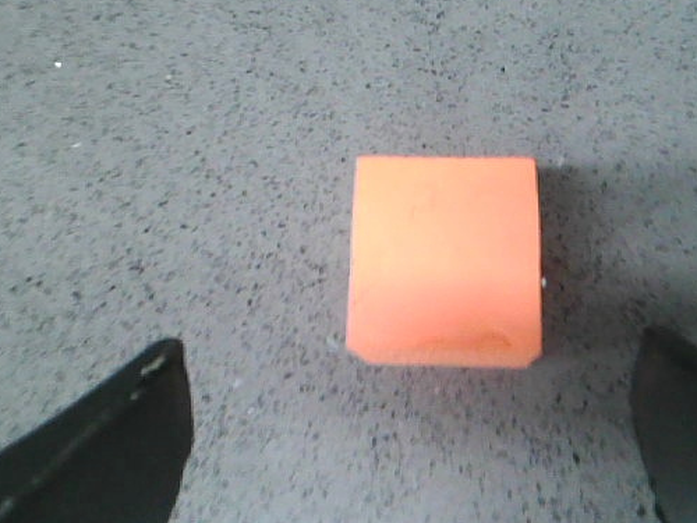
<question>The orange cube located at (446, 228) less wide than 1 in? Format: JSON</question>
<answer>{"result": false}</answer>
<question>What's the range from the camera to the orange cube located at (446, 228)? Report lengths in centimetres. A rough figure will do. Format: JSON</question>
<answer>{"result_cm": 22}</answer>
